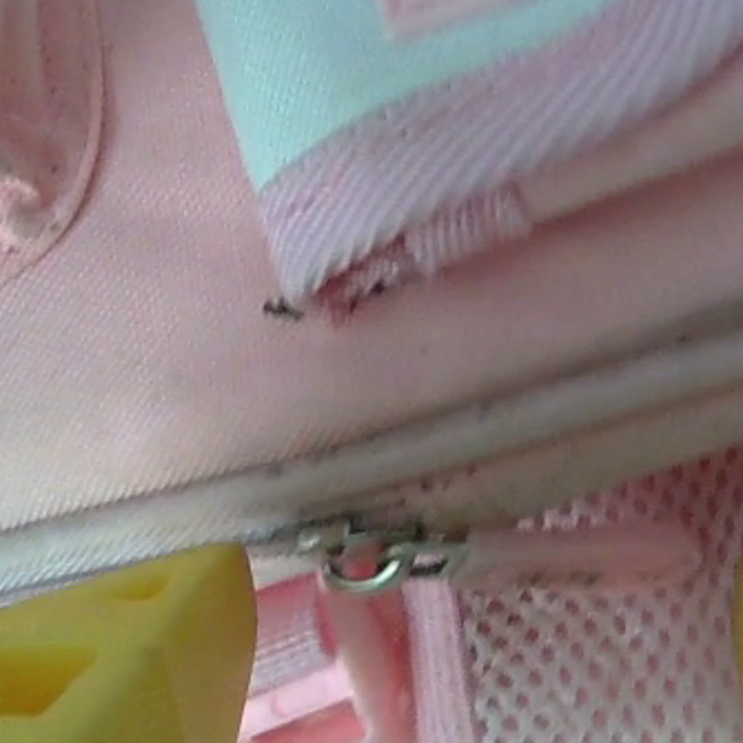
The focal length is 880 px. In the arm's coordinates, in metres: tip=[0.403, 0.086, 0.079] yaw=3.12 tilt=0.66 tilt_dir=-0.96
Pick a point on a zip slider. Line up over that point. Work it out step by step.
Zip slider: at (369, 562)
Going straight down, the gripper lands at: (499, 590)
Error right in the image ≈ -0.015 m
Error up in the image ≈ 0.002 m
Image right, in the arm's axes = (cos(yaw), sin(yaw)) = (cos(3.12), sin(3.12)) = (-1.000, 0.022)
Image up, in the arm's axes = (-sin(yaw), cos(yaw)) = (-0.022, -1.000)
Move = error right * image right + error up * image up = -0.015 * (-1.000, 0.022) + 0.002 * (-0.022, -1.000) = (0.015, -0.002) m
New position = tip + move = (0.403, 0.086) + (0.015, -0.002) = (0.418, 0.084) m
Distance to move = sqrt(0.015^2 + (-0.002)^2) = 0.015 m
Lined up before the move (within 0.02 m)? 0.015 < 0.02, so yes
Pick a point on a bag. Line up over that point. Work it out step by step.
Bag: at (54, 380)
Going straight down, the gripper lands at: (499, 590)
Error right in the image ≈ -0.053 m
Error up in the image ≈ 0.022 m
Image right, in the arm's axes = (cos(yaw), sin(yaw)) = (cos(3.12), sin(3.12)) = (-1.000, 0.022)
Image up, in the arm's axes = (-sin(yaw), cos(yaw)) = (-0.022, -1.000)
Move = error right * image right + error up * image up = -0.053 * (-1.000, 0.022) + 0.022 * (-0.022, -1.000) = (0.053, -0.023) m
New position = tip + move = (0.403, 0.086) + (0.053, -0.023) = (0.456, 0.063) m
Distance to move = sqrt(0.053^2 + (-0.023)^2) = 0.058 m
Lined up before the move (within 0.02 m)? 0.058 >= 0.02, so no
